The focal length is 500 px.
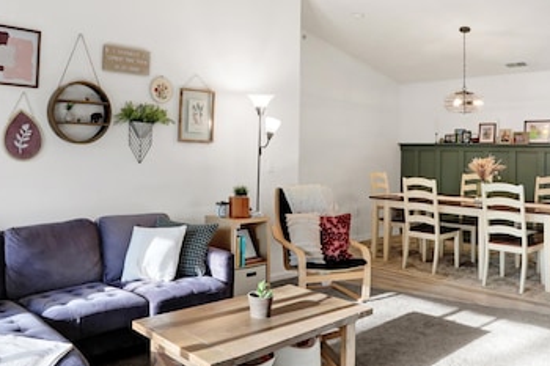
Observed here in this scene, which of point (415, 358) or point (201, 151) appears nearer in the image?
point (415, 358)

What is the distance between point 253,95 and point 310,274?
1679 millimetres

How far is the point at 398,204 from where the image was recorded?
18.4 feet

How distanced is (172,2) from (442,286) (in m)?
3.53

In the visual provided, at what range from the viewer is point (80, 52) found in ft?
11.7

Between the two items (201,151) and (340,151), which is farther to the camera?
(340,151)

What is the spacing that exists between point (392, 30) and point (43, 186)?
414cm

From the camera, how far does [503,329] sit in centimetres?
373

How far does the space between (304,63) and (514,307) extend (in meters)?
3.44

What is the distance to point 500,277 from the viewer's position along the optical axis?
203 inches

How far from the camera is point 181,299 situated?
3168 mm

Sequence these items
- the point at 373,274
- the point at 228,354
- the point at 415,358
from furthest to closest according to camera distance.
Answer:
the point at 373,274 → the point at 415,358 → the point at 228,354

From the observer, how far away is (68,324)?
2.74 meters

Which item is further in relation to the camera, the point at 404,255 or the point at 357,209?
the point at 357,209

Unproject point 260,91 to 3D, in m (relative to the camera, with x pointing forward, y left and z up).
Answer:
(4.72, 0.14, 0.87)

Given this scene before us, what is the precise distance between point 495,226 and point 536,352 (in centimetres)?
168

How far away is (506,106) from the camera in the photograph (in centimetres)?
666

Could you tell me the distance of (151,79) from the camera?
3986 mm

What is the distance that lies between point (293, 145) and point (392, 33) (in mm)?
1988

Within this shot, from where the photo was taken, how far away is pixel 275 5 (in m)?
4.76

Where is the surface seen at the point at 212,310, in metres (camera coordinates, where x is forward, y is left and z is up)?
(2.74, 0.34, -0.68)

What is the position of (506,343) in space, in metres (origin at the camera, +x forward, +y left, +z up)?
(3.46, -1.53, -1.05)

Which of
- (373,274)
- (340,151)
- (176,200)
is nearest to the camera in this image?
(176,200)
